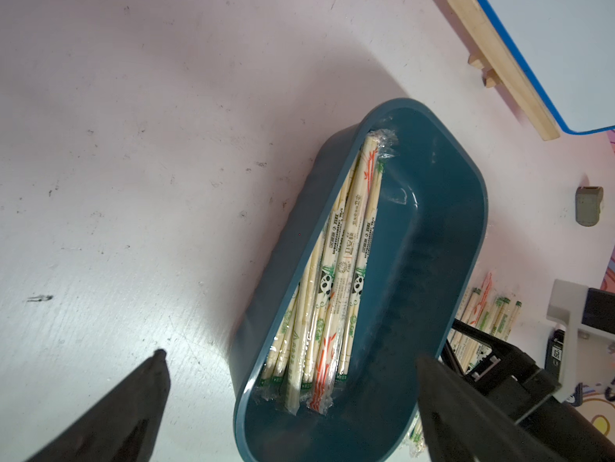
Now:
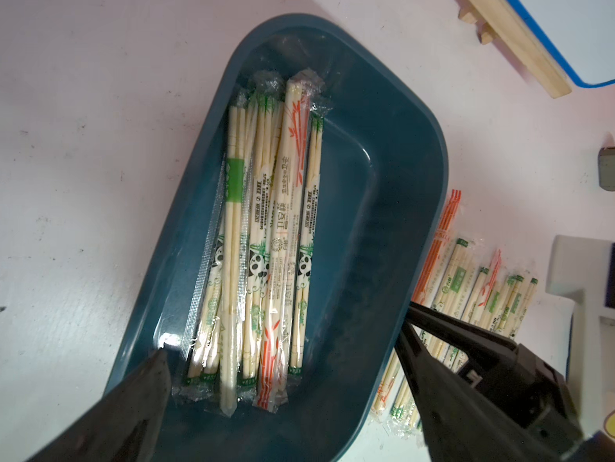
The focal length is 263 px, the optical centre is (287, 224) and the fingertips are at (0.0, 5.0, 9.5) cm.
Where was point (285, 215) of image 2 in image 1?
[352, 242]
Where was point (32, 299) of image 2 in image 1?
[77, 289]
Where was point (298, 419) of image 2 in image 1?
[345, 421]
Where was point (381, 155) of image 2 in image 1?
[425, 196]
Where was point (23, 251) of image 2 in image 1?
[76, 244]
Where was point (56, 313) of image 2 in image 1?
[100, 306]
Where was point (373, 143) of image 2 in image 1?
[420, 186]
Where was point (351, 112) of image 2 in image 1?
[407, 161]
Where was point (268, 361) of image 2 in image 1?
[323, 368]
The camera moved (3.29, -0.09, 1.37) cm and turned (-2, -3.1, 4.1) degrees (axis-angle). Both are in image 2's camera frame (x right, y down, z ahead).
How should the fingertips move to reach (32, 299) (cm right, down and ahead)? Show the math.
Same point in image 1: (77, 289)
Lens distortion: small
Corrected for the turn = (77, 289) rotated by (2, 3.1, -4.1) degrees = (106, 291)
Disparity in x = 106 − 32 = 74 px
Pixels from centre = 106 − 287 = -181 px
Depth = (focal length × move right − pixels from centre × move ahead) / disparity = (263 × 3.29 − (-181) × 1.37) / 74 = (865.27 − (-247.97)) / 74 = 1113.24 / 74 = 15.0 cm
Right of the camera ≈ -14.7 cm
Down from the camera ≈ 4.0 cm
Offset = (right, down, depth) − fingertips = (-14.7, 4.0, 15.0) − (0.0, 5.0, 9.5) = (-14.7, -1.0, 5.5) cm
Between the fingers? no
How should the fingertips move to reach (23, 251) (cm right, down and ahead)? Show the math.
Same point in image 1: (76, 244)
Lens distortion: small
Corrected for the turn = (76, 244) rotated by (2, 3.1, -4.1) degrees = (101, 248)
Disparity in x = 101 − 23 = 78 px
Pixels from centre = 101 − 287 = -186 px
Depth = (focal length × move right − pixels from centre × move ahead) / disparity = (263 × 3.29 − (-186) × 1.37) / 78 = (865.27 − (-254.82)) / 78 = 1120.09 / 78 = 14.4 cm
Right of the camera ≈ -14.6 cm
Down from the camera ≈ 1.4 cm
Offset = (right, down, depth) − fingertips = (-14.6, 1.4, 14.4) − (0.0, 5.0, 9.5) = (-14.6, -3.6, 4.9) cm
Between the fingers? no
